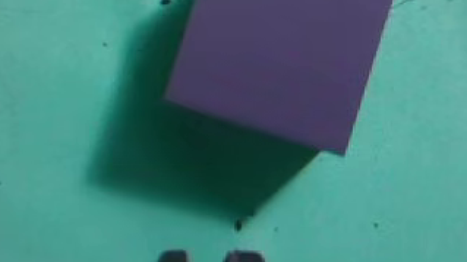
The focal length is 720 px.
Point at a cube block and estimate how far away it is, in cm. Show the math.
Position in the image: (284, 37)
Edges: (192, 9), (372, 66)
Size in the image = √((372 - 192)² + (66 - 9)²) = 189 px
Physical size ≈ 5.5 cm
Distance = focal length · physical size / size in the image = 720 · 5.5 / 189 = 21.0 cm
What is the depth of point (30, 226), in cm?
26.2
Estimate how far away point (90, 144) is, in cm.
26.1
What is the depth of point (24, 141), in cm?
26.3
